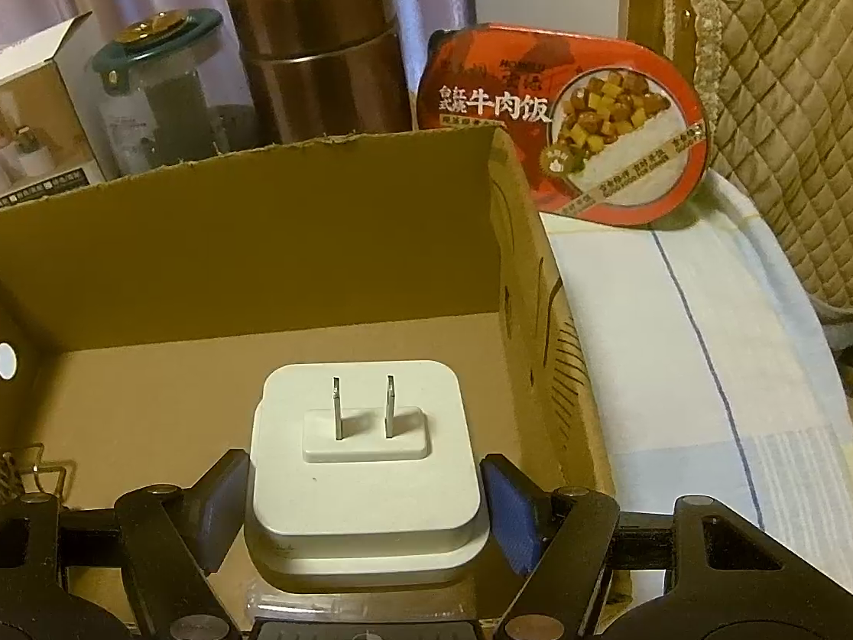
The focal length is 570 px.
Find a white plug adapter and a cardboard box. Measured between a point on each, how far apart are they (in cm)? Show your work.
White plug adapter: pixel (365, 490), depth: about 11.6 cm
Cardboard box: pixel (13, 131), depth: about 33.6 cm
Difference across the image: about 30.9 cm
Depth difference = 33.6 - 11.6 = 22.0 cm
Distance = sqrt(difference across the image^2 + depth difference^2) = sqrt(30.9^2 + 22.0^2) = 37.9 cm
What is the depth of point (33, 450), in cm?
31.9
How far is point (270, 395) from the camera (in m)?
0.136
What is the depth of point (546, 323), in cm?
17.6
